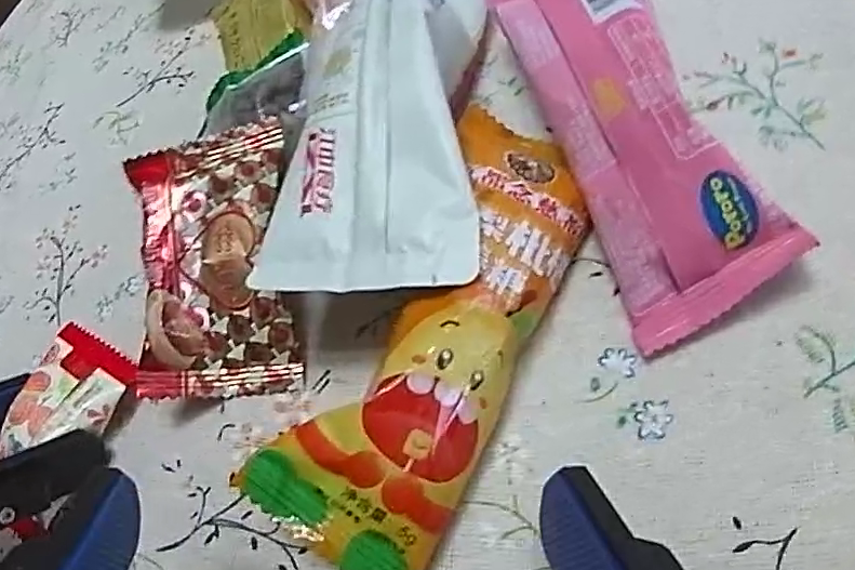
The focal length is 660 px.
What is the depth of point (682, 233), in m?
0.129
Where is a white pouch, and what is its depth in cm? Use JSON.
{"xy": [377, 209], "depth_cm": 14.9}
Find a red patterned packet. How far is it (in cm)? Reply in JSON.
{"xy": [222, 335], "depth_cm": 17.5}
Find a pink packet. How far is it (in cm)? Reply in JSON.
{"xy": [690, 233], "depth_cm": 12.8}
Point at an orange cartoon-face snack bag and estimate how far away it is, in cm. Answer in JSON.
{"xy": [372, 481], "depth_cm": 12.9}
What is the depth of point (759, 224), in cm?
12.2
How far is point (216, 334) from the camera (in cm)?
17.4
